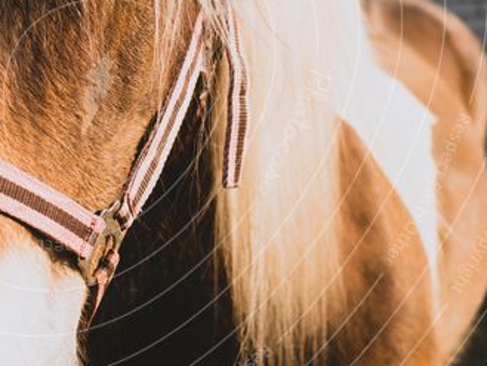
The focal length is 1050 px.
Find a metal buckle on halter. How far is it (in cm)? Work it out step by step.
Pixel: (102, 245)
Edges: (86, 283), (120, 202)
Size in pixels = √((120 - 86)² + (283 - 202)²) = 88 px
Real size ≈ 5.9 cm
Depth = focal length × real size / size in pixels = 1050 × 5.9 / 88 = 70.4 cm
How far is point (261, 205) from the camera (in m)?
0.882
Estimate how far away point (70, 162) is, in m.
0.672
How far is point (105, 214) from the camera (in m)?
0.697
